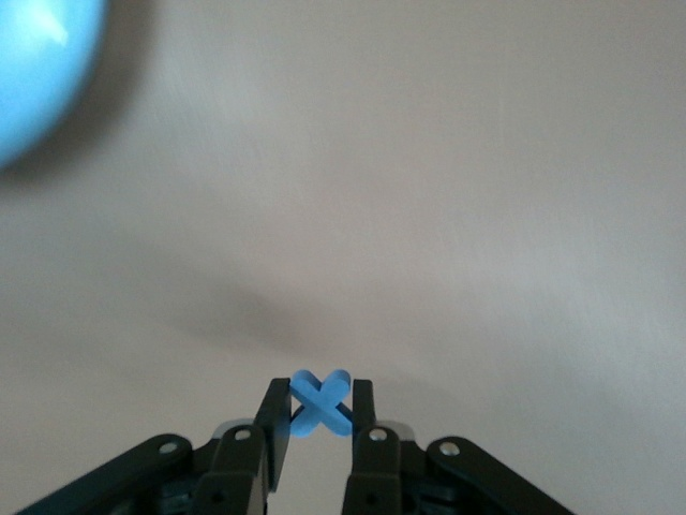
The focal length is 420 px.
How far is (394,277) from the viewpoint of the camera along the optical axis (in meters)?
0.215

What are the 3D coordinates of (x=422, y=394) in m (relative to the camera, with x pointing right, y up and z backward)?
(0.041, -0.071, -0.222)

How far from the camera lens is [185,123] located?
0.207 metres

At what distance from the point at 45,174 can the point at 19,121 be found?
0.098ft

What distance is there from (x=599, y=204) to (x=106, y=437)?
0.951 feet

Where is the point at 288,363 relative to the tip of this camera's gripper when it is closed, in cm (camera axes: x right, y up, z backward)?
(-2.0, 0.9, -5.7)

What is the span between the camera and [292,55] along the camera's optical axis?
0.668 ft

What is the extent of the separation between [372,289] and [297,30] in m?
0.134

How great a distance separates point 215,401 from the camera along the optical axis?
0.224 metres

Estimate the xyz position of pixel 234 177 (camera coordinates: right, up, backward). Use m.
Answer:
(-0.057, 0.043, -0.210)

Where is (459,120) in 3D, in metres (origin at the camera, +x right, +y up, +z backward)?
(0.056, 0.070, -0.206)

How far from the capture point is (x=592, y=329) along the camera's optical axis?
0.712 ft

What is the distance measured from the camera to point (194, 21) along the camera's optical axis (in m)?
0.202

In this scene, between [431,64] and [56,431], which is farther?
[56,431]

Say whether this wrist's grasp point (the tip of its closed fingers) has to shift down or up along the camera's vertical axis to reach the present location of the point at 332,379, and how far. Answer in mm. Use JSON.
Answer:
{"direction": "up", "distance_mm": 20}

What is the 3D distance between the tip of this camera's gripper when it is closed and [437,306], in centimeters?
8.7

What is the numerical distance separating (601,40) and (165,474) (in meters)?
0.255

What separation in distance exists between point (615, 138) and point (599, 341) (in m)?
0.104

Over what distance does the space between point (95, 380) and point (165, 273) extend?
0.235 feet

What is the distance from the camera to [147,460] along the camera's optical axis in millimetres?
104

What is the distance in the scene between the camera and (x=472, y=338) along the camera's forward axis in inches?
8.60

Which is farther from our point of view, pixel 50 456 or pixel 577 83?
pixel 50 456

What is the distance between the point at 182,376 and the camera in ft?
0.729

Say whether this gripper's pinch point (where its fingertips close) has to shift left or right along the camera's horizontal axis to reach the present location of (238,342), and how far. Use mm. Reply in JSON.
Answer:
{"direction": "left", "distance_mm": 47}
